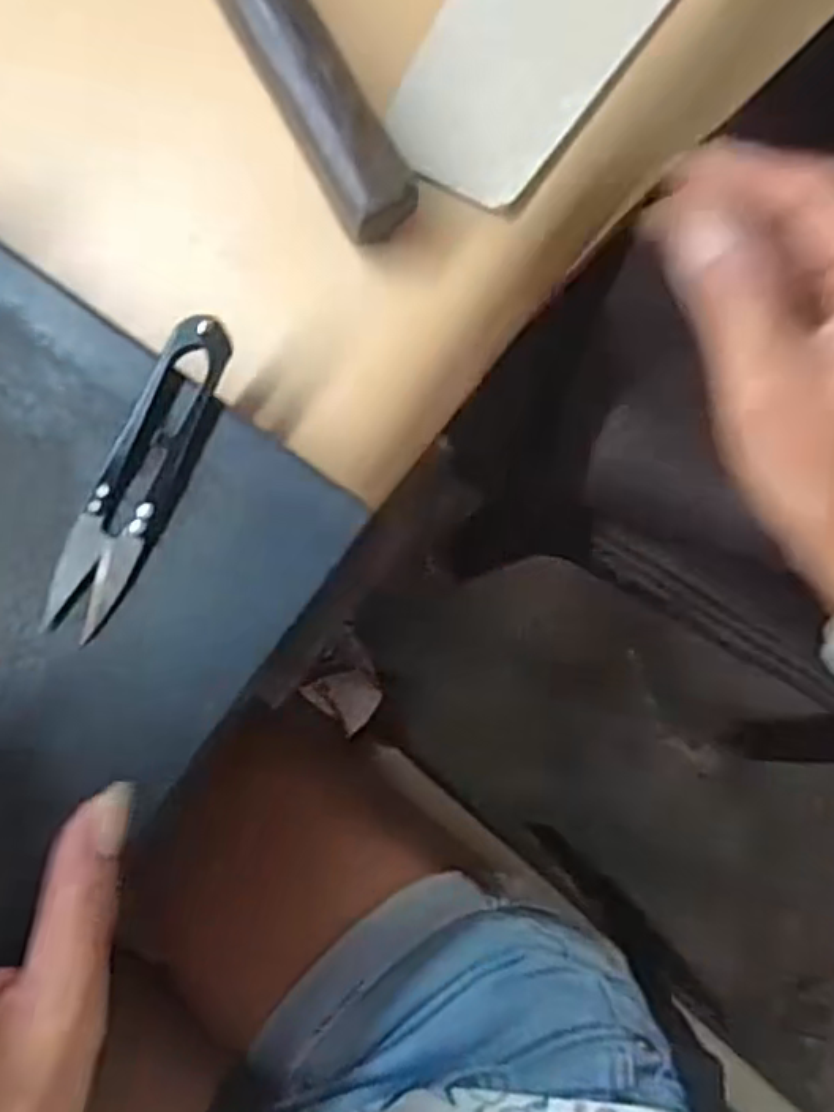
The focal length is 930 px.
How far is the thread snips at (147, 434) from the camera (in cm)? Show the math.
Edge pixels: (210, 317), (53, 630)
Physical size ~ 10.2 cm
Size in the image = sqrt((210 - 53)**2 + (630 - 317)**2) = 350 px
Distance = focal length * physical size / size in the image = 930 * 10.2 / 350 = 27.1 cm
